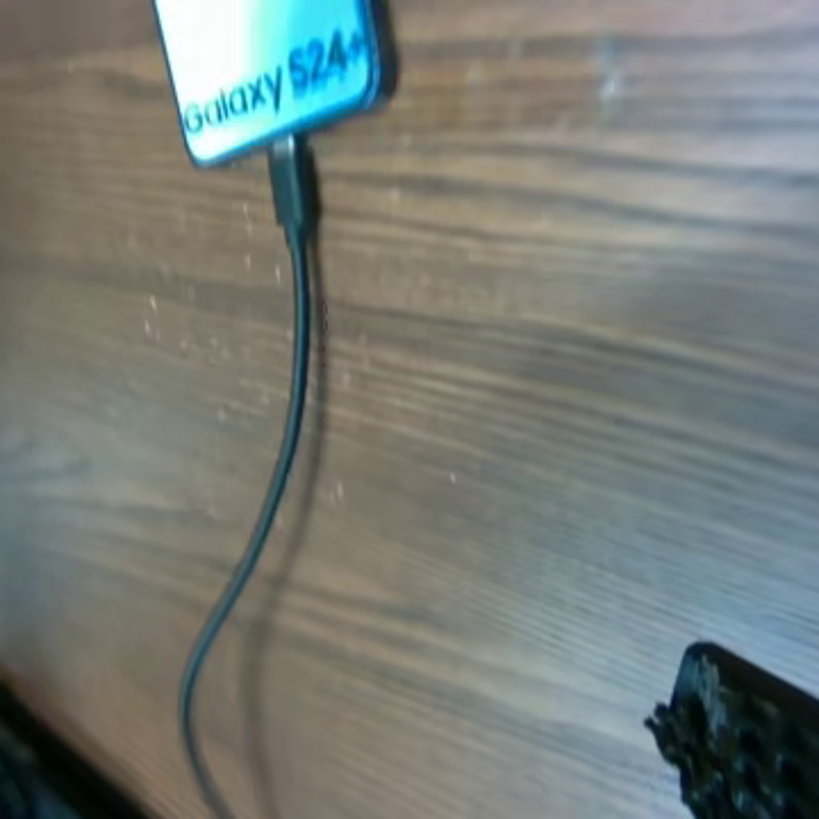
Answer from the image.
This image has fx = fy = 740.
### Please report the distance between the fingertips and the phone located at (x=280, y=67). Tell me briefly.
I'd put it at 6.2 inches.

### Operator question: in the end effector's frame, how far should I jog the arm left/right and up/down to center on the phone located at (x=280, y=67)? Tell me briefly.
Go 0.4 inches left and 2.8 inches up.

